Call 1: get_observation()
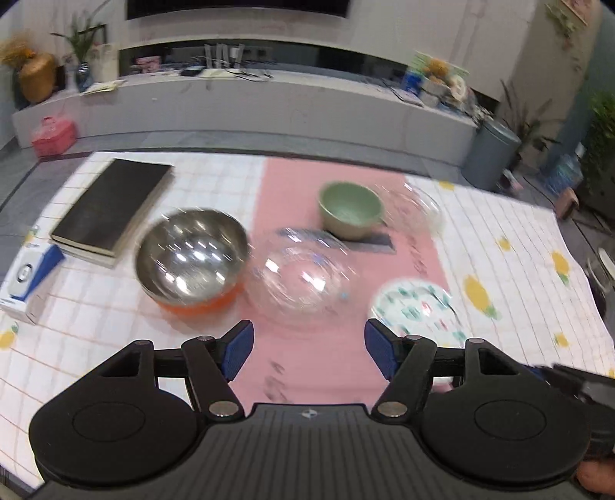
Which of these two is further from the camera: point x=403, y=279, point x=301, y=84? point x=301, y=84
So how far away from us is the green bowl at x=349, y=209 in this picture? about 17.7 in
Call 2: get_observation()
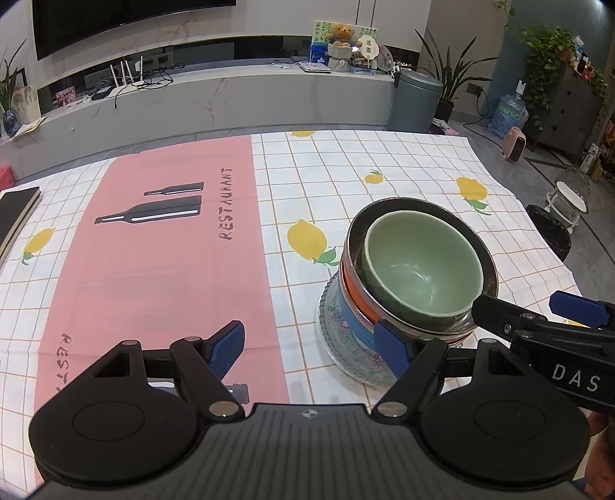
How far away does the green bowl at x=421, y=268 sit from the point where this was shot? about 9.4 in
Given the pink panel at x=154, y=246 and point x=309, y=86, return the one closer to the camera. the pink panel at x=154, y=246
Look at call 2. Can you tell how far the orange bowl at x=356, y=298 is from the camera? about 7.4 in
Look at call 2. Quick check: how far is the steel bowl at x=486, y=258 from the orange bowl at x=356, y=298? about 4.6 in
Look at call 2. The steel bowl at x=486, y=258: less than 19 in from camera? yes
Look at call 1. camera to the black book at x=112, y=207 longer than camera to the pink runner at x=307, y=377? yes
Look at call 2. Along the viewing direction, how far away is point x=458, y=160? about 22.2 in
